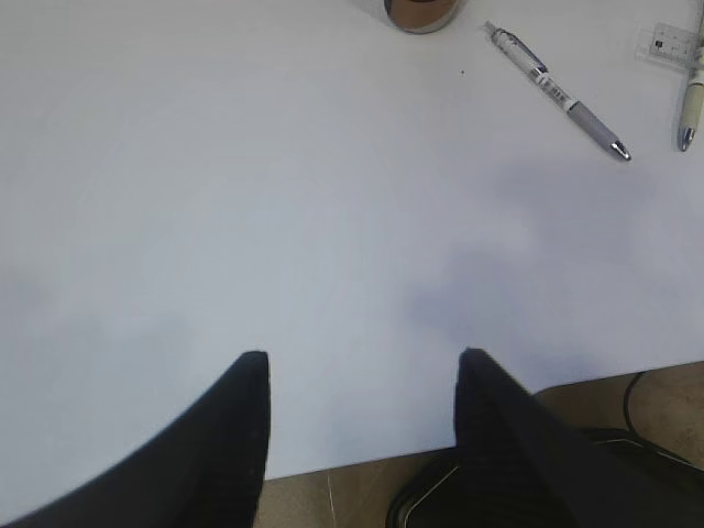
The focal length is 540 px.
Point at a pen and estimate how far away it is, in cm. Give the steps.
Pixel: (507, 41)
Edges: (487, 22), (626, 159)
Size in the image = √((626 − 487)² + (159 − 22)²) = 195 px
Physical size ≈ 14.8 cm
Depth = focal length × physical size / size in the image = 540 × 14.8 / 195 = 41.0 cm
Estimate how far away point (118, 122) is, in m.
0.401
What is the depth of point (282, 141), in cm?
39.4
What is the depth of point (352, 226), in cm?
37.3
